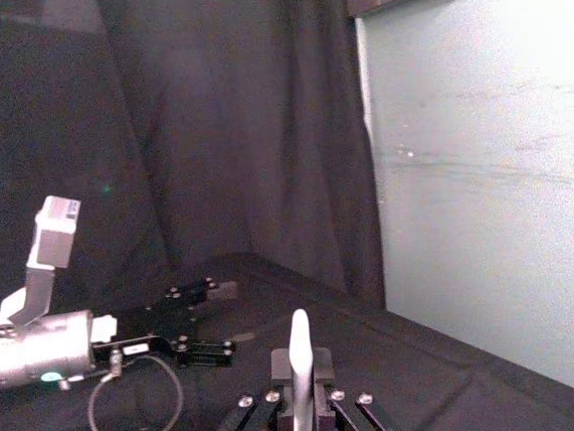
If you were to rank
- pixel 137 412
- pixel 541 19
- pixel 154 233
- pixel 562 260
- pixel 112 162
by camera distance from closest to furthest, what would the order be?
pixel 137 412
pixel 541 19
pixel 562 260
pixel 112 162
pixel 154 233

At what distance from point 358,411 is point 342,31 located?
860 mm

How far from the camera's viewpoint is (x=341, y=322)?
0.575 metres

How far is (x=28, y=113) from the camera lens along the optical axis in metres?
0.681

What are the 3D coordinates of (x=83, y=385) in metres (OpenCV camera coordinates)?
(-0.269, 0.224, 0.512)

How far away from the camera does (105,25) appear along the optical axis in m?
0.706

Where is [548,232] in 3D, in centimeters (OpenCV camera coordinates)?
(43.9, 2.8, 67.6)

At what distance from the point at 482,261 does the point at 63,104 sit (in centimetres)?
84.5

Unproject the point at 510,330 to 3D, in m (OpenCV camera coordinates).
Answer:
(0.432, 0.223, 0.777)

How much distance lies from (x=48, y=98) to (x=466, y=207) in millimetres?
808

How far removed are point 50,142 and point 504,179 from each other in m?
0.822

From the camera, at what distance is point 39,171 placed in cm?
70.9

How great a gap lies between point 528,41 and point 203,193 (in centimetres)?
65.4

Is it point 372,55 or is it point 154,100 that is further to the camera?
point 372,55

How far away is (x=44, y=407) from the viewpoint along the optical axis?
479mm

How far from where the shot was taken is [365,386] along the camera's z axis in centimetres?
44.7

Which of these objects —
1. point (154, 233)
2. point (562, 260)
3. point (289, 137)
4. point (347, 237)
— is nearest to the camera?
point (562, 260)

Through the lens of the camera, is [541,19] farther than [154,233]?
No

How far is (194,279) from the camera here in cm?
81.6

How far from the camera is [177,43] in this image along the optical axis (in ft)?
2.536

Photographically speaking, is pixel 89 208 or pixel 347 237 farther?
pixel 347 237

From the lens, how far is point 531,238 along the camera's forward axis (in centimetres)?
70.0

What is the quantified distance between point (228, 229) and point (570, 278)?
66.0 centimetres
